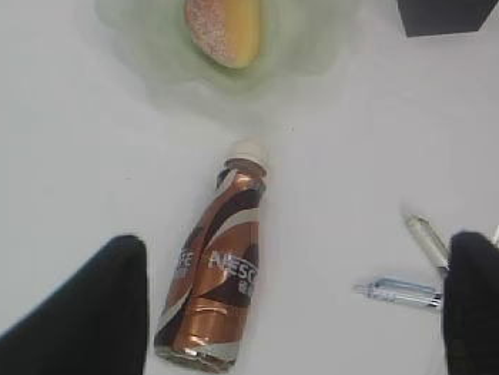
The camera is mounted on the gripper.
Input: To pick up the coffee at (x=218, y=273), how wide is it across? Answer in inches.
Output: 2.1 inches
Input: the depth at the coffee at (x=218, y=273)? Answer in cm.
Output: 47.4 centimetres
